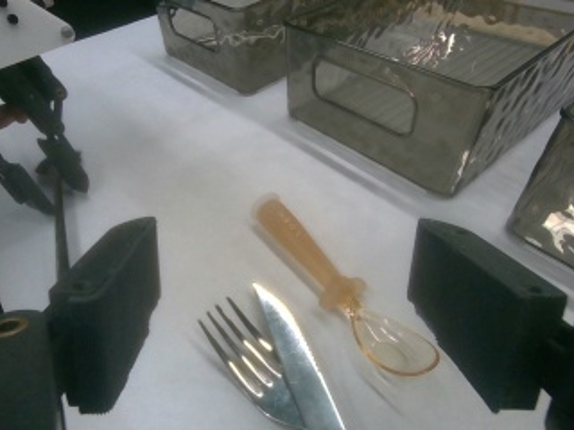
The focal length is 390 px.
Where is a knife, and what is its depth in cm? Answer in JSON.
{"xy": [304, 375], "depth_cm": 17.3}
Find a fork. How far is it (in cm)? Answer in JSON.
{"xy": [253, 366], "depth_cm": 18.1}
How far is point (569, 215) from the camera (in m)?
0.187
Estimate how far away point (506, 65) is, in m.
0.355
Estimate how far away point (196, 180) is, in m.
0.281
